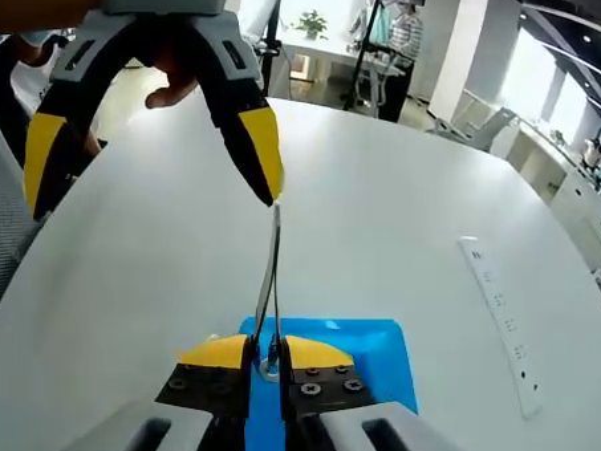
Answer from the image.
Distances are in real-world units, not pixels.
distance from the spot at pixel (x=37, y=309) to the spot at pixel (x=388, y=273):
37 centimetres.
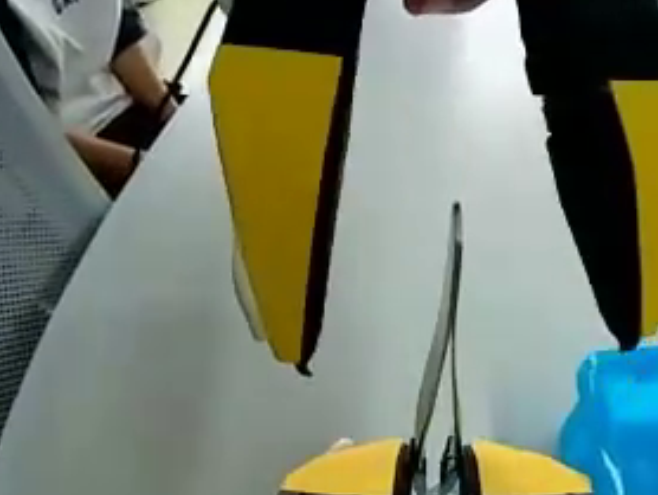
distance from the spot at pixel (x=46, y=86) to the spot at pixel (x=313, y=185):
74 centimetres.
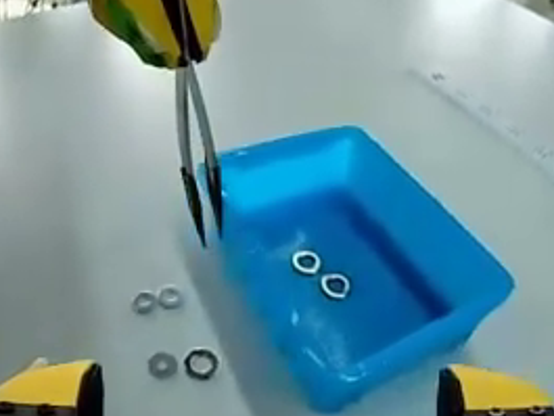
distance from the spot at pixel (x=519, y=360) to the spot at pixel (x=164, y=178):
29 centimetres.
